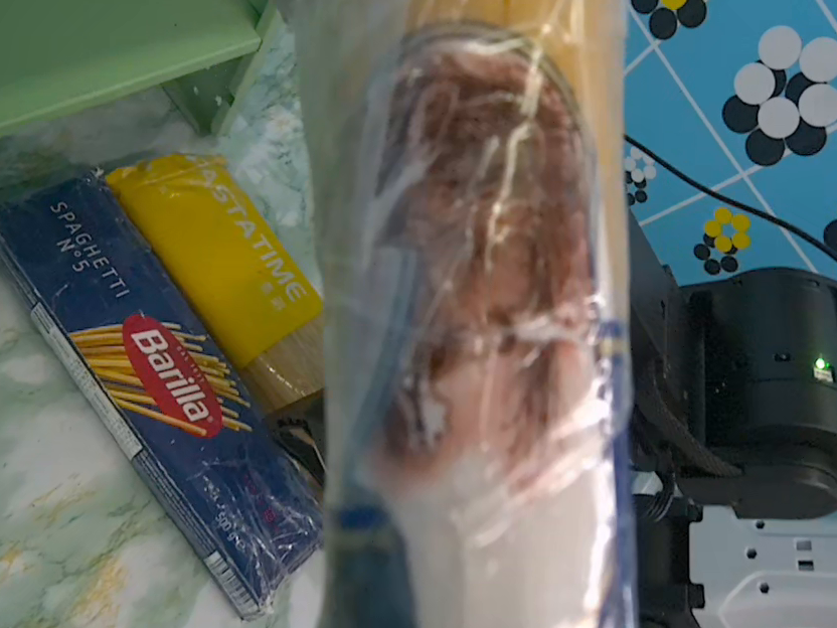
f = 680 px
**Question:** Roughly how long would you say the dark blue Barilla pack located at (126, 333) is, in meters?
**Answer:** 0.260

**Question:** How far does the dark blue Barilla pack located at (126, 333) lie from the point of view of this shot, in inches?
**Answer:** 15.5

